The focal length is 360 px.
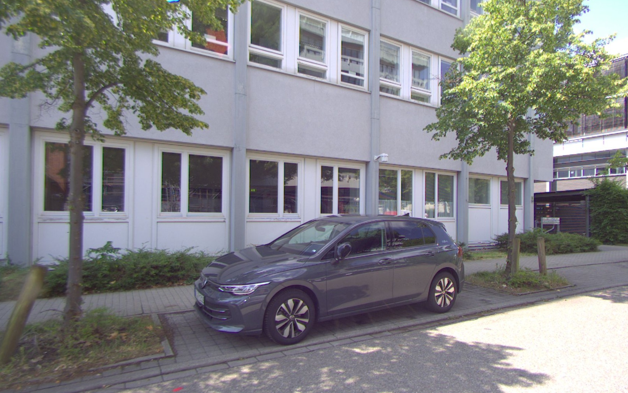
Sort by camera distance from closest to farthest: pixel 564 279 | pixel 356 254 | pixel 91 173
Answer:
pixel 356 254 → pixel 564 279 → pixel 91 173

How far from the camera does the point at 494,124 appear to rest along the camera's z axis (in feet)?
27.5

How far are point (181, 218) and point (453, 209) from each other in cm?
1038

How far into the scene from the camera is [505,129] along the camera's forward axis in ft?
26.1

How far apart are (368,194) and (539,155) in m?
10.6

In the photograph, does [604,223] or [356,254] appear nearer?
[356,254]

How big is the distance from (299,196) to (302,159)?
3.66 ft

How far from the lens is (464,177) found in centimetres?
1440

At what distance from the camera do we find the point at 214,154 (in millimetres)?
9895

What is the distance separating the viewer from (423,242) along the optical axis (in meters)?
5.51

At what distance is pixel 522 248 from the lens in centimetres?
1327

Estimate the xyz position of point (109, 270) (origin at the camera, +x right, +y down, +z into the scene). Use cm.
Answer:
(-394, 137, 711)

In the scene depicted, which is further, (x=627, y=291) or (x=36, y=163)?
(x=36, y=163)

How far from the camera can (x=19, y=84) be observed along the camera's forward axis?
3.94 m

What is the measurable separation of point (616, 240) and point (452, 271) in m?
16.9

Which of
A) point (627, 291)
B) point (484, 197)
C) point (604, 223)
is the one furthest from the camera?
point (604, 223)

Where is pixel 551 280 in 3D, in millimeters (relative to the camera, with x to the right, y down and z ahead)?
(5020, 1700, 7436)

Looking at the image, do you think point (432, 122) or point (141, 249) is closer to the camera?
point (432, 122)

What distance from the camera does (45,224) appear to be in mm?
8095

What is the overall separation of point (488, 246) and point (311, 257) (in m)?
12.8

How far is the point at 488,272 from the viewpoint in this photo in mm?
8063

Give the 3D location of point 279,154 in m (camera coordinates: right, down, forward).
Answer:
(-1.00, -1.20, 10.78)

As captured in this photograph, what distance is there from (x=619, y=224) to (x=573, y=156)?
935 inches
